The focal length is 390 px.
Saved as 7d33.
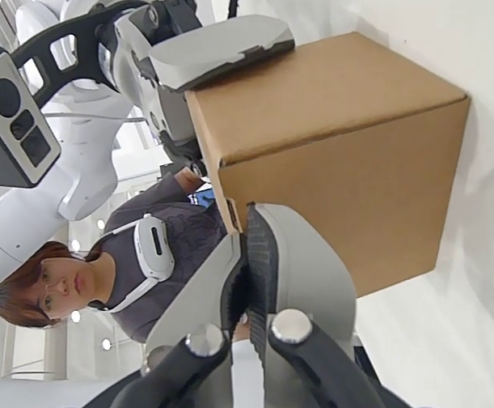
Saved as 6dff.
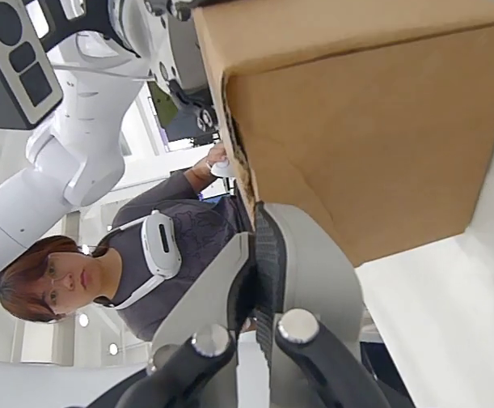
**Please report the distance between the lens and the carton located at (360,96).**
100 millimeters

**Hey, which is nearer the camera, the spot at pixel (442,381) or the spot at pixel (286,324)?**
the spot at pixel (286,324)

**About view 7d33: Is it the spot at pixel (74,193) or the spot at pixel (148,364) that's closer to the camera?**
the spot at pixel (148,364)

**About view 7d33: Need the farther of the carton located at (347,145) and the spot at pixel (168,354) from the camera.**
the carton located at (347,145)

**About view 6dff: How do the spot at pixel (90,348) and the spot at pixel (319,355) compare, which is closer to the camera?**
the spot at pixel (319,355)

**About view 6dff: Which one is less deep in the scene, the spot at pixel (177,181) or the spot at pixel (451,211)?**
the spot at pixel (451,211)

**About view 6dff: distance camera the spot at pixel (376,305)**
289 millimeters

